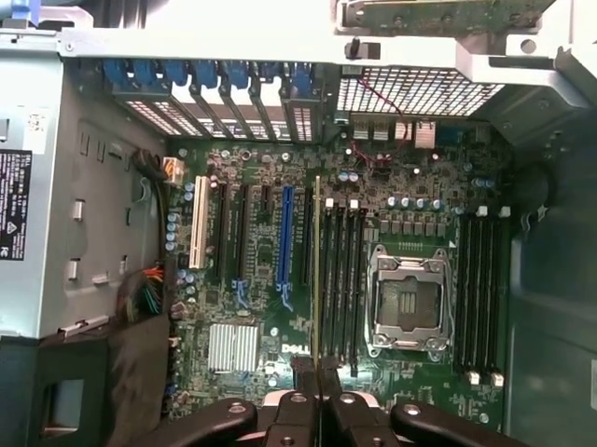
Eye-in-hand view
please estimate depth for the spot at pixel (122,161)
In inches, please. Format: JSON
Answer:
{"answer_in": 11}
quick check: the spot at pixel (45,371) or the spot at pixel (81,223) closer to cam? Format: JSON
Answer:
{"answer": "spot at pixel (45,371)"}
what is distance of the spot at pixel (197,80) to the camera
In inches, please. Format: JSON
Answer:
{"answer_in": 9}
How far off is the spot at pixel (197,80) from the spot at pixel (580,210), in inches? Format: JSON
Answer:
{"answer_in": 11}
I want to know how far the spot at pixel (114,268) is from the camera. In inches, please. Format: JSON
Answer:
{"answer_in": 11}
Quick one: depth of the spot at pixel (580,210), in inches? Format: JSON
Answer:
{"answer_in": 10}
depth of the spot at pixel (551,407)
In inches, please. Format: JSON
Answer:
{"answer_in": 10}
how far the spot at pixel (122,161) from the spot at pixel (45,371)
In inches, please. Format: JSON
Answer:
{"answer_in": 6}
